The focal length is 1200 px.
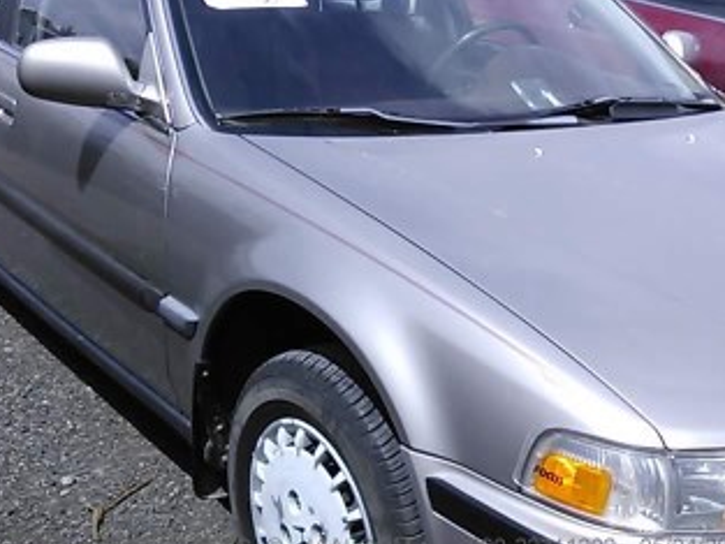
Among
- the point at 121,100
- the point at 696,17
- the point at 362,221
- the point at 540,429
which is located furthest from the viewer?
the point at 696,17

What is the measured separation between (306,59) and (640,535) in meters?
1.49

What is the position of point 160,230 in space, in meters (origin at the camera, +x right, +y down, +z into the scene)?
(-0.46, -0.09, 2.77)

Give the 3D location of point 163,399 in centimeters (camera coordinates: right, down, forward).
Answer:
(-48, 31, 294)

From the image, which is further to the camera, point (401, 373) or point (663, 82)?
point (663, 82)

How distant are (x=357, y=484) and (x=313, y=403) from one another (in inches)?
7.2

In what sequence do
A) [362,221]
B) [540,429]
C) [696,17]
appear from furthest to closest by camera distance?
[696,17], [362,221], [540,429]

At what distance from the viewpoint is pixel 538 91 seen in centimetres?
309

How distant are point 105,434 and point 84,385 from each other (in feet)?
1.10

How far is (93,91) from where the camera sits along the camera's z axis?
279 centimetres

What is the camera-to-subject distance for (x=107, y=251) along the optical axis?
303 cm

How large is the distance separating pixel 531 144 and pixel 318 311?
79 cm

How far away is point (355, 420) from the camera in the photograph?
7.34ft

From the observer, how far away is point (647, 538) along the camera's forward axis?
1.86 meters

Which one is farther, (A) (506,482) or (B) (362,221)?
(B) (362,221)

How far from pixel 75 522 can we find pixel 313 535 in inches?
36.5

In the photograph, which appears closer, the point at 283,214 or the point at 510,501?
the point at 510,501

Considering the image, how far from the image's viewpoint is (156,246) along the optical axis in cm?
280

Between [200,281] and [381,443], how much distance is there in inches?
26.2

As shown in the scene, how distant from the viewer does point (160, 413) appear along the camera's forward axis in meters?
2.97

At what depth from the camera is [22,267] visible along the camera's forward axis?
3.63 m

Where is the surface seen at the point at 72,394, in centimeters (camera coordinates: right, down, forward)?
(-89, 38, 377)

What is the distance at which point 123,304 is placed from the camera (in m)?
3.01
